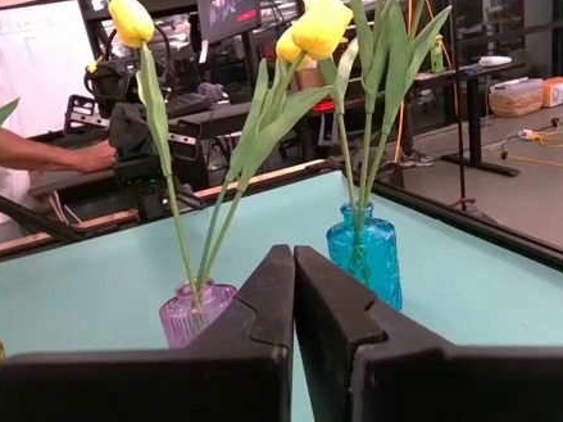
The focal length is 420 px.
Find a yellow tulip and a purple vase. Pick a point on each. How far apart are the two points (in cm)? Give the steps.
Yellow tulip: at (130, 16), depth ≈ 33.7 cm
Purple vase: at (190, 312), depth ≈ 33.9 cm
Offset across the image ≈ 24.7 cm
Depth offset = 33.9 - 33.7 = 0.2 cm
Total distance = sqrt(offset across the image^2 + depth offset^2) = sqrt(24.7^2 + 0.2^2) = 24.7 cm
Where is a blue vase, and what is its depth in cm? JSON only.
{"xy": [363, 254], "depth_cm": 37.3}
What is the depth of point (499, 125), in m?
4.197
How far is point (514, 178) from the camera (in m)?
2.942
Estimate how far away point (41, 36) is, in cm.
295.8
